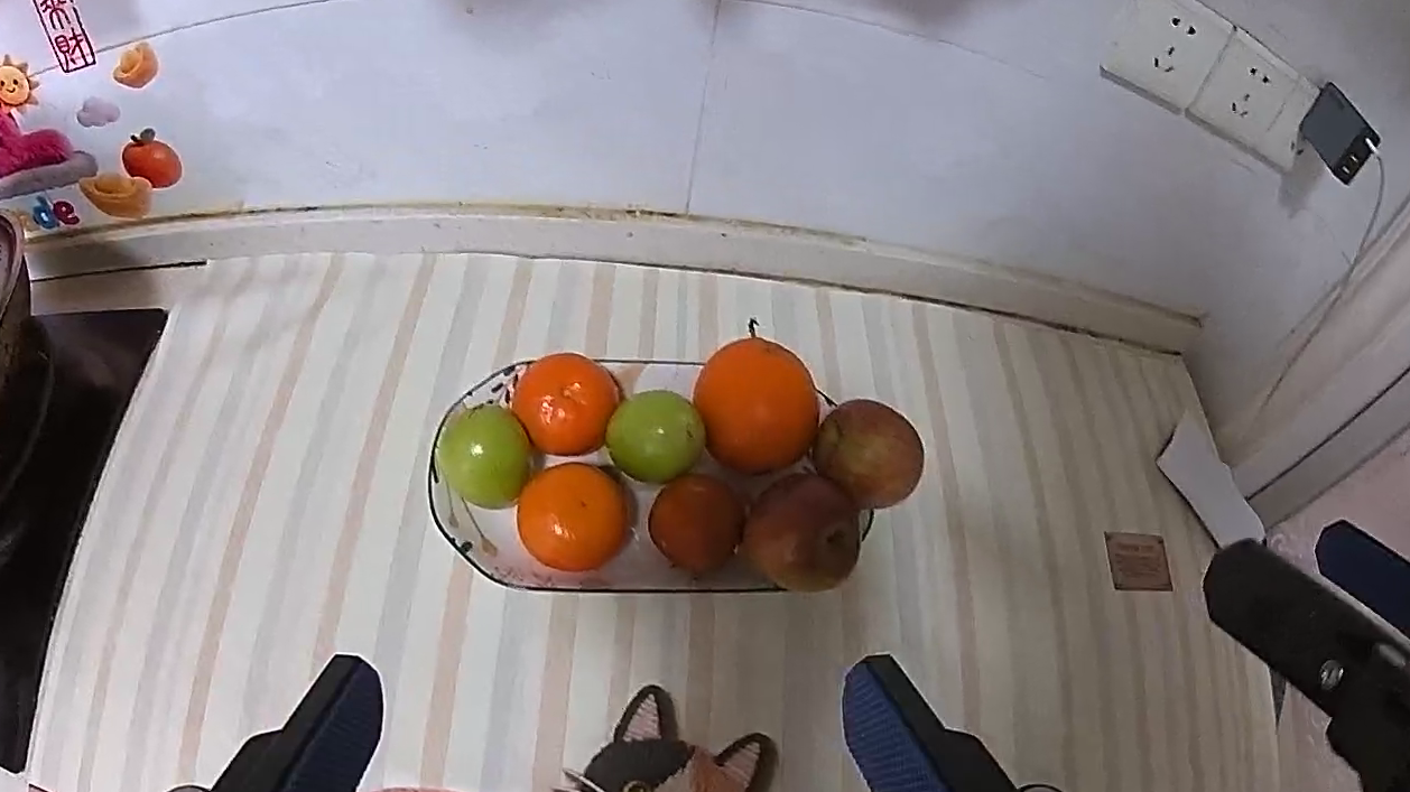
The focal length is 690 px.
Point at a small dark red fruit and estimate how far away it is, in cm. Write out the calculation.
Location: (696, 518)
Endpoints: (675, 567), (717, 478)
Apparent size = √((717 - 675)² + (567 - 478)²) = 98 px
Actual size ≈ 5.5 cm
Depth = focal length · actual size / apparent size = 690 · 5.5 / 98 = 38.7 cm
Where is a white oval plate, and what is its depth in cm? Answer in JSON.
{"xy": [455, 522], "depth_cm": 40.5}
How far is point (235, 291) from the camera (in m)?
0.515
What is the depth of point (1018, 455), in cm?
46.8
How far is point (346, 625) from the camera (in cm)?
39.5
